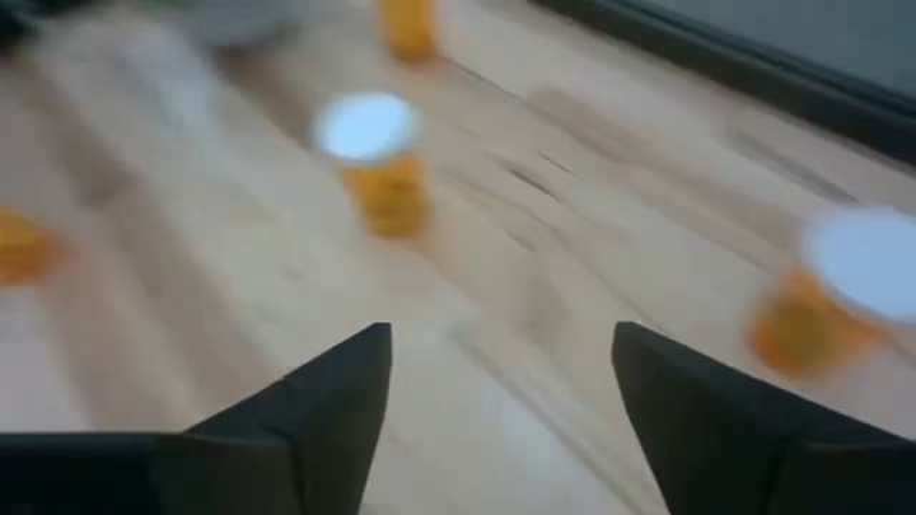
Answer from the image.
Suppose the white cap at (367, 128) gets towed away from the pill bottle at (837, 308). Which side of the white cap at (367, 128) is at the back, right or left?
Right
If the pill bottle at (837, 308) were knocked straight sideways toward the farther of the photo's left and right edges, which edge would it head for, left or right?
Left
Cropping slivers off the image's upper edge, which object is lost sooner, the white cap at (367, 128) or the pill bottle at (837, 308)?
The white cap
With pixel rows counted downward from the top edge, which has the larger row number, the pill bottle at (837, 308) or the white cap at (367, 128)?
The pill bottle
